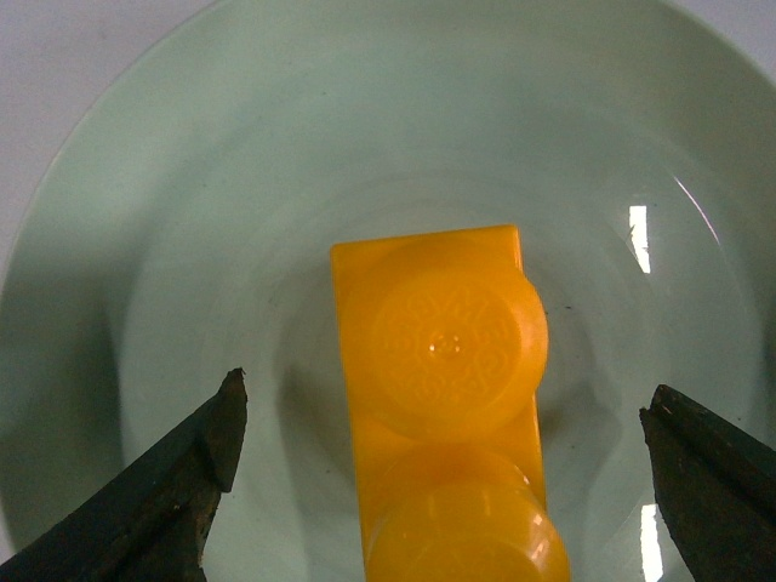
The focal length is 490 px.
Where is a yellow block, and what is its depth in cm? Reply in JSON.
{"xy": [443, 388], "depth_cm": 7.0}
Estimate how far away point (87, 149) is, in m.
0.10
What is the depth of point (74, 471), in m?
0.10
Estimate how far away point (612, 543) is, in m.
0.11
